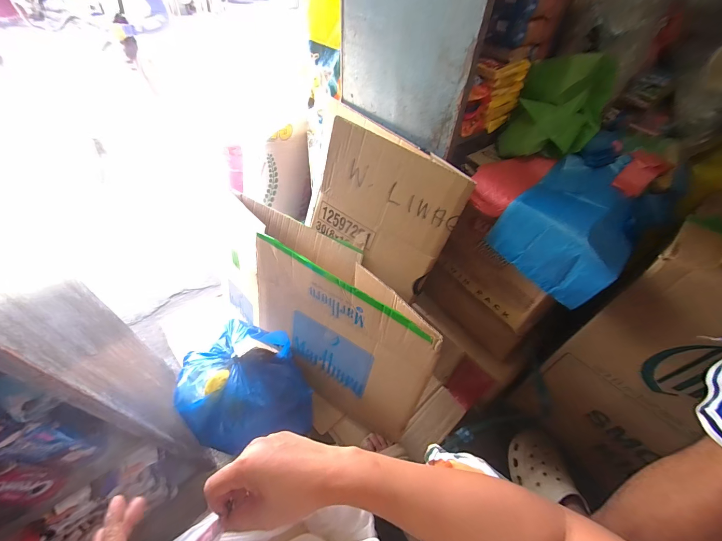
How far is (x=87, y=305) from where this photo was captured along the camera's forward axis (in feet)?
1.66

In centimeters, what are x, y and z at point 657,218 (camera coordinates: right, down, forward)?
(45.0, -7.9, 46.5)

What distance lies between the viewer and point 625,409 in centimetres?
56.5

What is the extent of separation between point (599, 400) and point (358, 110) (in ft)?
2.54

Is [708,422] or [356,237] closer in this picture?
[708,422]

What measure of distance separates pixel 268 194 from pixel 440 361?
94.8cm

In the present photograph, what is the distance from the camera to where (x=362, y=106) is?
26.03 inches

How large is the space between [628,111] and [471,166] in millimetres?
383

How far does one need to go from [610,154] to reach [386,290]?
440mm

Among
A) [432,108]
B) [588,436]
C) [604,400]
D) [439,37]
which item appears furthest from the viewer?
[588,436]

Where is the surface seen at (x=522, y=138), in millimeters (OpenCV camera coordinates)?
(282, -230, 534)

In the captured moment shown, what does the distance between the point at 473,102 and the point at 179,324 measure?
0.99m

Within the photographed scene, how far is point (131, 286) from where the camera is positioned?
0.97 metres

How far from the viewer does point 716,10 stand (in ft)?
1.84

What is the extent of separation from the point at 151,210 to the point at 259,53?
634 mm

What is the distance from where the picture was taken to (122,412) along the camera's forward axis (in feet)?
1.35

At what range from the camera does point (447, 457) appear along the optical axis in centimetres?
35.0

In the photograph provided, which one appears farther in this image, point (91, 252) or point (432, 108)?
point (91, 252)

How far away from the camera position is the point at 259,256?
0.70 meters

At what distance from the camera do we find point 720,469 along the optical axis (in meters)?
0.32

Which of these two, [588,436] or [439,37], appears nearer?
[439,37]

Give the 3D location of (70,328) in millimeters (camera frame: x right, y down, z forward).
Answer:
(-383, 76, 404)

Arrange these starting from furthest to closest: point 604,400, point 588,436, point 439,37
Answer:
point 588,436
point 604,400
point 439,37
